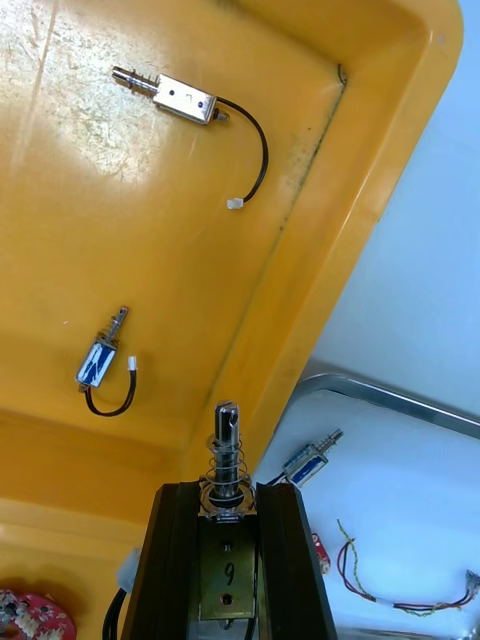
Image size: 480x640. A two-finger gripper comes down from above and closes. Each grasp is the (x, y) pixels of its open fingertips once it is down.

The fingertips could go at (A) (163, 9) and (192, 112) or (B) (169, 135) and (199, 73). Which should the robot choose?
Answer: B

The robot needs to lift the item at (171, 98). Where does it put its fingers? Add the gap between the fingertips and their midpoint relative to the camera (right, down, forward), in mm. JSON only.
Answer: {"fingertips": [[173, 137], [195, 67]], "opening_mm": 36, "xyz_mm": [-25, -111, 210]}

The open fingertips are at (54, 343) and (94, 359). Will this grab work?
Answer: No

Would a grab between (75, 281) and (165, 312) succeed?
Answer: No

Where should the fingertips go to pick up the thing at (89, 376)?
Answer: [[78, 329], [133, 354]]

